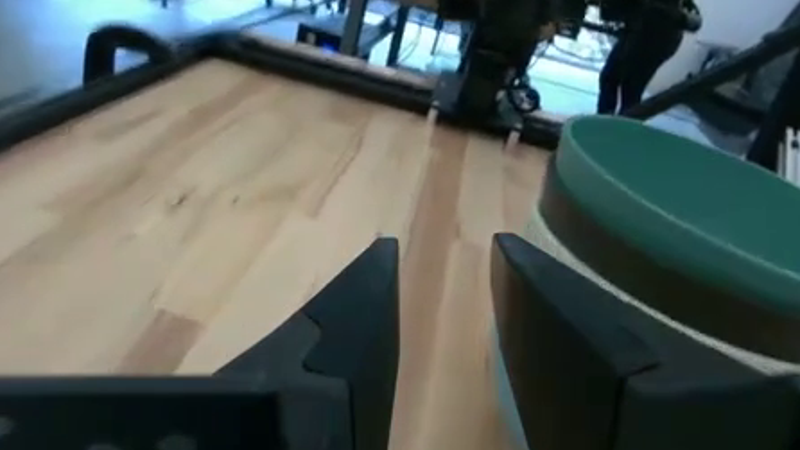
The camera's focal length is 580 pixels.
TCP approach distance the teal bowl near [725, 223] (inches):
7.1
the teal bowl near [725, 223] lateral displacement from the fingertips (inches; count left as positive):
-6.6
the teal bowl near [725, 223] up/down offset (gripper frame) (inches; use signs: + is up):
-3.2
